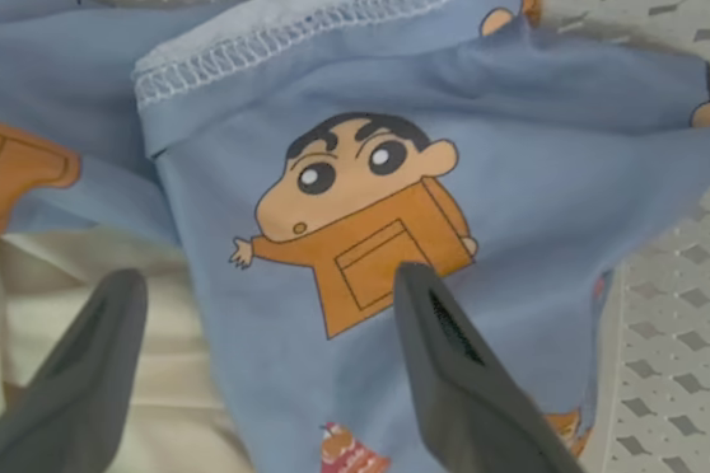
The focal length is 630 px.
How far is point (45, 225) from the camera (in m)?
0.114
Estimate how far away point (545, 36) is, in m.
0.126
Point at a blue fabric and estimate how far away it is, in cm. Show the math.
Location: (514, 158)
Edges: (192, 275), (700, 128)
Size in pixels = sqrt((700 - 192)**2 + (275 - 128)**2) = 529 px
Actual size ~ 10.8 cm
Distance from the camera = focal length * actual size / size in pixels = 630 * 10.8 / 529 = 12.9 cm
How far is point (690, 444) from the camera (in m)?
0.164
